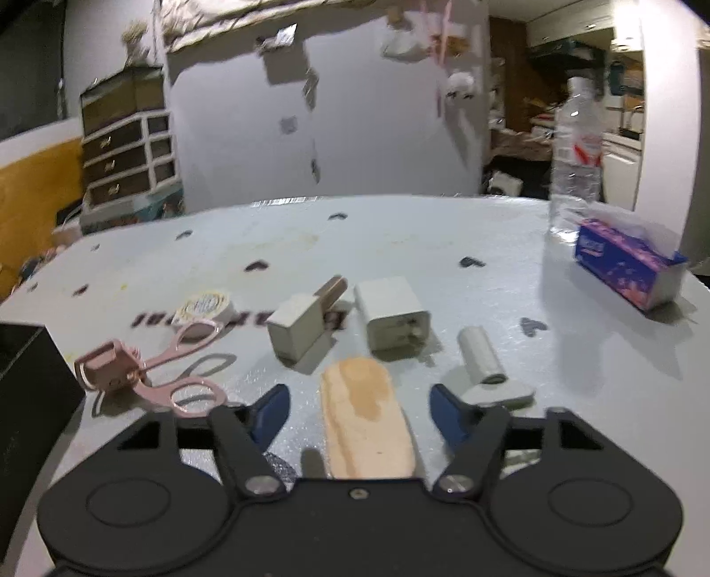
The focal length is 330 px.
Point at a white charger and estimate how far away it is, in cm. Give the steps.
Position in the image: (393, 318)
Edges: (364, 321), (422, 306)
Size in the image = √((422 - 364)² + (321 - 306)²) = 60 px
Real size ≈ 4.0 cm
Distance from the camera = focal length · real size / size in the image = 330 · 4.0 / 60 = 22.0 cm
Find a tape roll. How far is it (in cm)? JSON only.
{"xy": [204, 306], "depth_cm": 25.4}
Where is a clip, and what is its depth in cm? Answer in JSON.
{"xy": [297, 329], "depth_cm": 21.2}
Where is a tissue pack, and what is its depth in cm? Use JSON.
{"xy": [626, 262], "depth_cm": 24.2}
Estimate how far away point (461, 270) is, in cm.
31.4
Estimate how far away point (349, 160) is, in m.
1.027
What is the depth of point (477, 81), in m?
0.823
